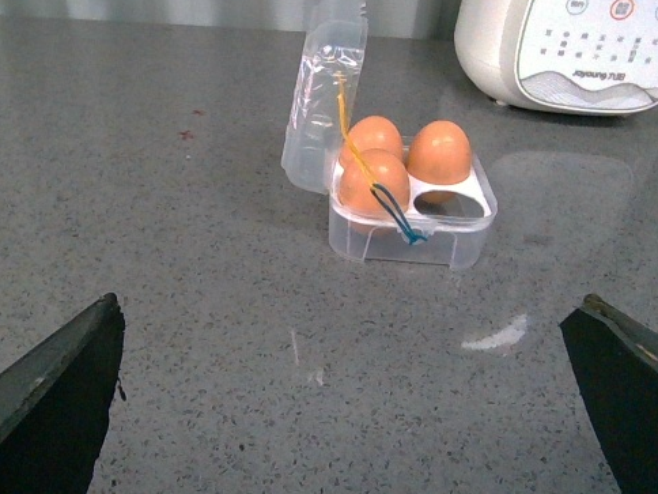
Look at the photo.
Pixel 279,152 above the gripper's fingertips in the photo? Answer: Yes.
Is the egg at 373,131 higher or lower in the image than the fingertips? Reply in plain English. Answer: In the image, the egg at 373,131 appears higher than the fingertips.
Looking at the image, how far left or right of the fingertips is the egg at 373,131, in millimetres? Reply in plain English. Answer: Looks like 41 mm to the right.
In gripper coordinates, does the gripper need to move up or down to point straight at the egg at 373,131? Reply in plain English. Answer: Go down.
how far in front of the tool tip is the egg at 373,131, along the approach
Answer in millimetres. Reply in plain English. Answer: Approx. 244 mm.
